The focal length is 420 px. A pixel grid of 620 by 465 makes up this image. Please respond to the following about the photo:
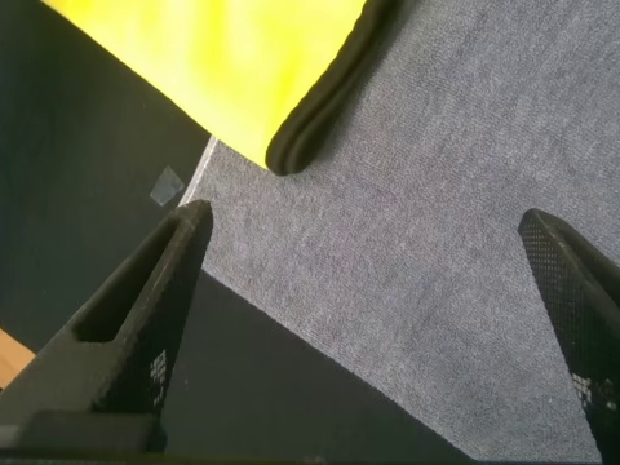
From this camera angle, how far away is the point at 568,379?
0.220m

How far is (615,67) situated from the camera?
0.192m

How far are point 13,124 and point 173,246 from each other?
1.154ft

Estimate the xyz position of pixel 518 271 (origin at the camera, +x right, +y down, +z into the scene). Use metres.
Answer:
(0.113, 0.021, 0.220)

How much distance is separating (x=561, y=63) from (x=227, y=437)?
32.8 cm

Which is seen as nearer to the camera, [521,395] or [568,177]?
[568,177]

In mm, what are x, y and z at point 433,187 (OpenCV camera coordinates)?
(69, -25, 232)

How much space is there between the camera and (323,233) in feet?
0.859

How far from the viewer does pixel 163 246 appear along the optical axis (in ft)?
0.341

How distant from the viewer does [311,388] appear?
11.28 inches

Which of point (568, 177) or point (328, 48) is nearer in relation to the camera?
point (568, 177)

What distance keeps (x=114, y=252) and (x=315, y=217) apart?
0.589 feet

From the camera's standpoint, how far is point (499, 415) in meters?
0.237

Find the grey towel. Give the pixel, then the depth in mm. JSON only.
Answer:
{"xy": [487, 168], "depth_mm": 219}

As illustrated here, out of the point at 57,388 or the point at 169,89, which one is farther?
the point at 169,89

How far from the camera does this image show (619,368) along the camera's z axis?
7.8 centimetres

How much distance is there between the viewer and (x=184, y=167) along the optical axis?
0.303 m

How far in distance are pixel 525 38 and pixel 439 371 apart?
0.188 meters
